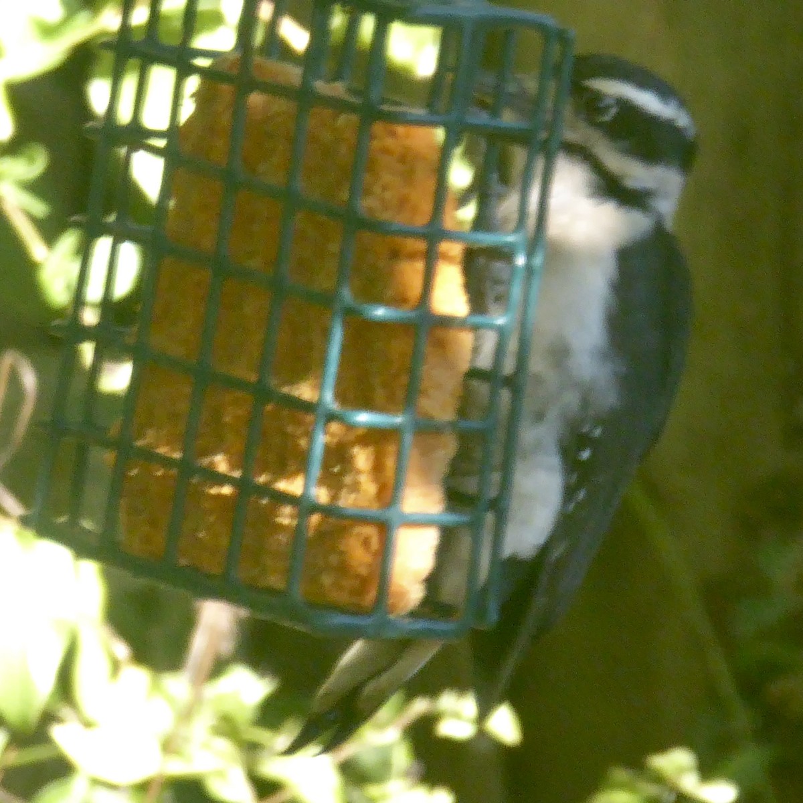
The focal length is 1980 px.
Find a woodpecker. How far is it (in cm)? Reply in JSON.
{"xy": [567, 372], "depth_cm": 44.8}
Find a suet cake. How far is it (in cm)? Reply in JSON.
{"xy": [298, 349], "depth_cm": 36.9}
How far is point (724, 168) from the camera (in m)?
0.592
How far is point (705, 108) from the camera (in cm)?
58.4
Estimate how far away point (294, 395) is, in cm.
36.5
